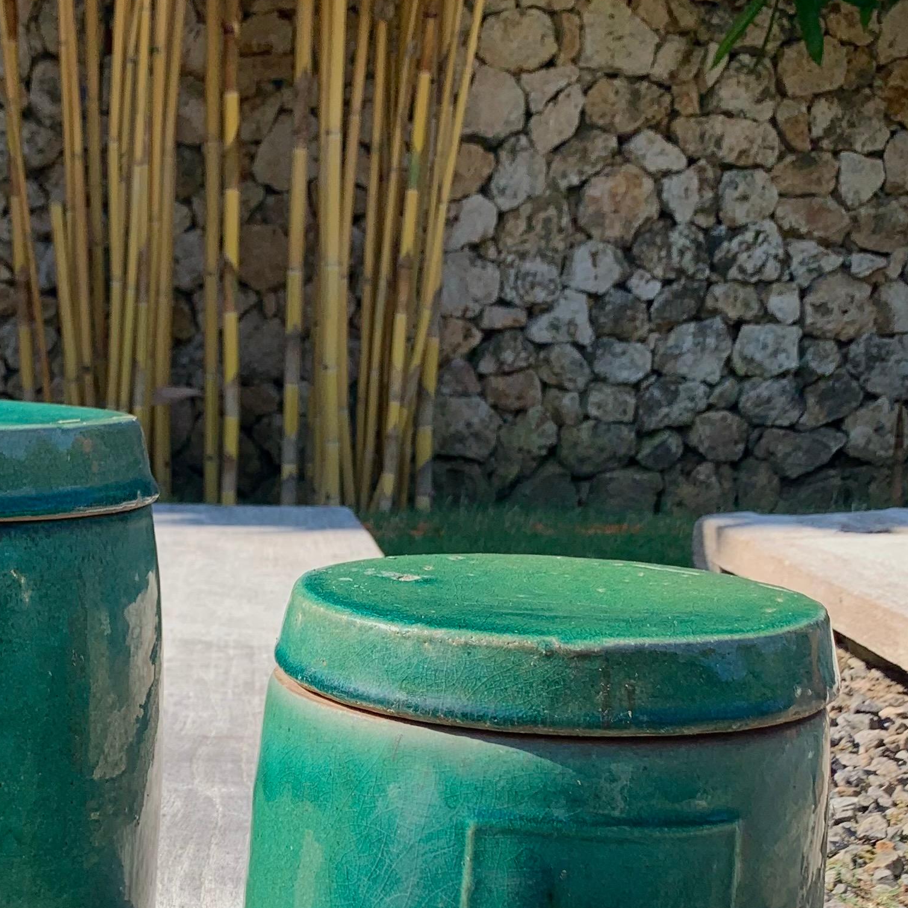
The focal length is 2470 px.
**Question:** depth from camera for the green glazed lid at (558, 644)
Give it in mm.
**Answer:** Around 1042 millimetres.

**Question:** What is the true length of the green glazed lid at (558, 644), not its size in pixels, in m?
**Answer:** Estimated 0.237 metres.

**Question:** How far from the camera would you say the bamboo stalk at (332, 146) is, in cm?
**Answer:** It's about 452.7 centimetres away.

